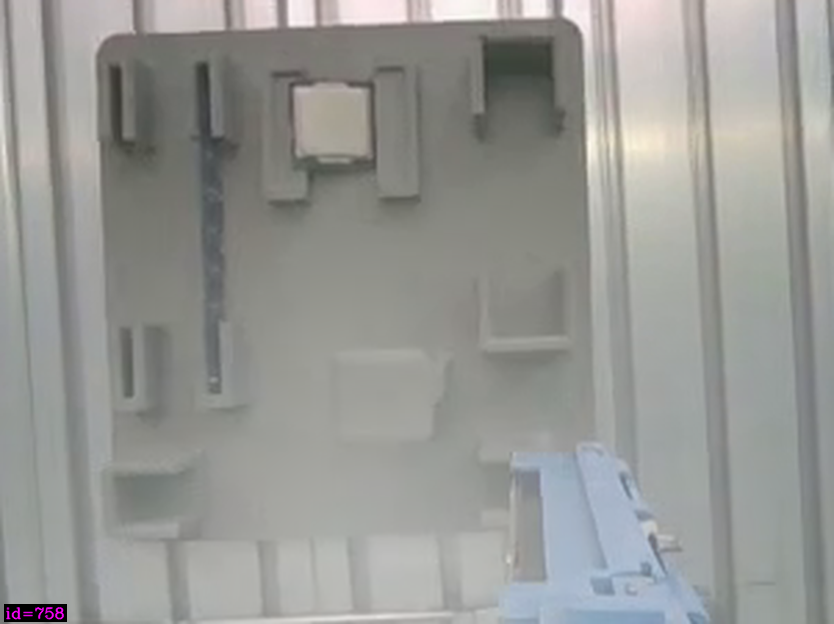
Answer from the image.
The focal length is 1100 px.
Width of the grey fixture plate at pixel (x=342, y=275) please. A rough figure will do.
approximately 21 centimeters
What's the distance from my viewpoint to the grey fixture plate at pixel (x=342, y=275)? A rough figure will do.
approximately 47 centimeters
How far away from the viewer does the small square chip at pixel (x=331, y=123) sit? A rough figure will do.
approximately 47 centimeters
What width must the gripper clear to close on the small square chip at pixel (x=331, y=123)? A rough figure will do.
approximately 3 centimeters
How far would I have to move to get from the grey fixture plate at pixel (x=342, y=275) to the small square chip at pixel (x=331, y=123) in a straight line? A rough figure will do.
approximately 6 centimeters
